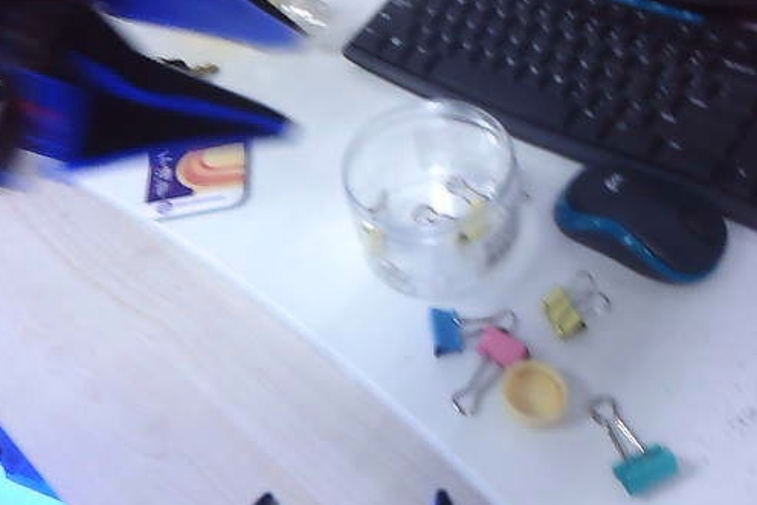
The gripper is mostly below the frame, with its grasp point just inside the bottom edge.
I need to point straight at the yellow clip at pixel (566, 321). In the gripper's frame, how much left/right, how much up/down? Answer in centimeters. Right by 8.1 cm / down by 15.7 cm
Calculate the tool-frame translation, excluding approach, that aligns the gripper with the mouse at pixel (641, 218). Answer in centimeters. Right by 12.2 cm / down by 11.3 cm
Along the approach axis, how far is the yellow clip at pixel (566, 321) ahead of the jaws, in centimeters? 23.6 cm
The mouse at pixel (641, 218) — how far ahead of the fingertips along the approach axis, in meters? 0.270 m
